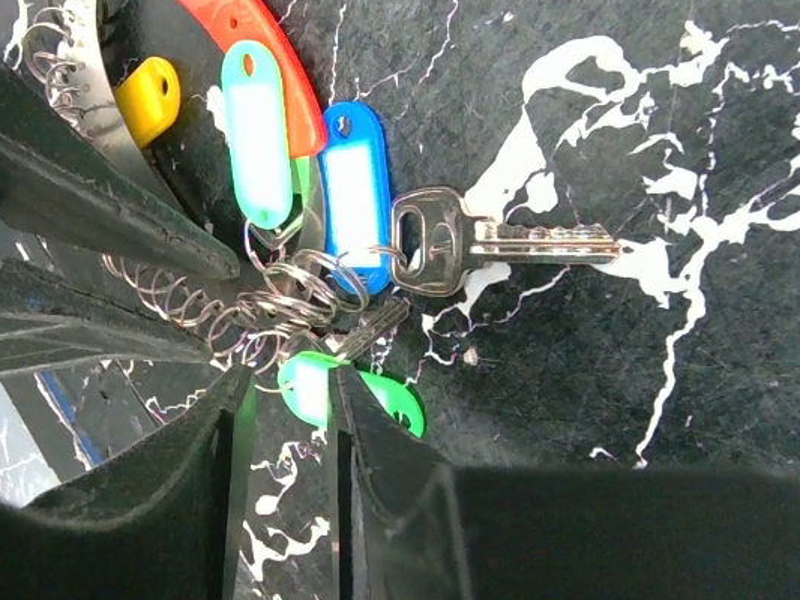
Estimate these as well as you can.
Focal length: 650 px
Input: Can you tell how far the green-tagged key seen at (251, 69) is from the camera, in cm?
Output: 17.0 cm
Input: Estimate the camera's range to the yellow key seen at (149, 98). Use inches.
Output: 8.2 in
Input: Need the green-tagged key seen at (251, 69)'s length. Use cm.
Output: 4.9 cm
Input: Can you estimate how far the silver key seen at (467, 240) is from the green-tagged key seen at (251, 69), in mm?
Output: 73 mm
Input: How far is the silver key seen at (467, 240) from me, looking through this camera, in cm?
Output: 14.7 cm
